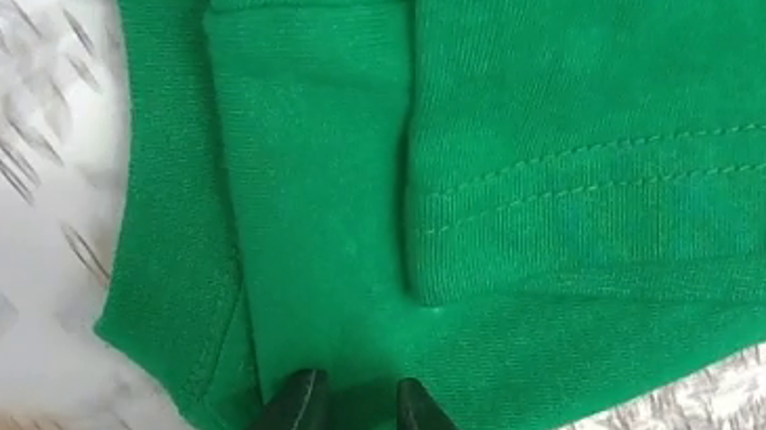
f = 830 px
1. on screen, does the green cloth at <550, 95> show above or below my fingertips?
above
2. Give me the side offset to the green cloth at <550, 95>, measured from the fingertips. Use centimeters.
right 3.2 centimeters
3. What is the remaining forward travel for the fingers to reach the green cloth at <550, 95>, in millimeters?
about 30 millimeters
